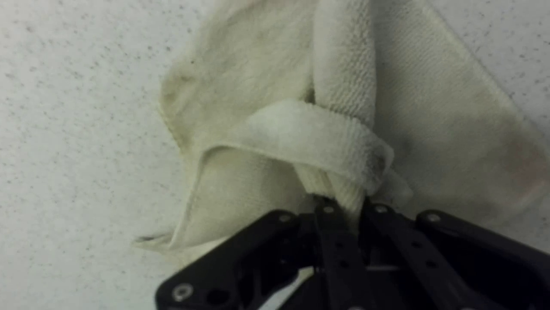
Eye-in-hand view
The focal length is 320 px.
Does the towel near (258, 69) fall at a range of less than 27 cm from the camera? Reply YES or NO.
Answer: YES
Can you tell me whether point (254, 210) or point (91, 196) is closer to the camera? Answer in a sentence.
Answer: Looking at point (254, 210) and point (91, 196), what sits nearer the lens is point (254, 210).
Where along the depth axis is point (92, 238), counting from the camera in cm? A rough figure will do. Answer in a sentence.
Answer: Point (92, 238) sits 22 cm from the camera.
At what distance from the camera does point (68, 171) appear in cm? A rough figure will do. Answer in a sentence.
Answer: The camera sees point (68, 171) at a depth of 20 cm.
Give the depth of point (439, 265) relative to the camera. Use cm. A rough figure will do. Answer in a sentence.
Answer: Point (439, 265) sits 9 cm from the camera.
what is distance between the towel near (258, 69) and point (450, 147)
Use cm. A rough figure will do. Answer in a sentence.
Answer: The vector from the towel near (258, 69) to point (450, 147) has a length of 11 cm.
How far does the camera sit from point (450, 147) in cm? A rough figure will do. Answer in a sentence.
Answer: In this image, the depth of point (450, 147) is roughly 17 cm.
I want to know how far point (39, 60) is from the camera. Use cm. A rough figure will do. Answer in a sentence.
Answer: The depth at point (39, 60) is 17 cm.
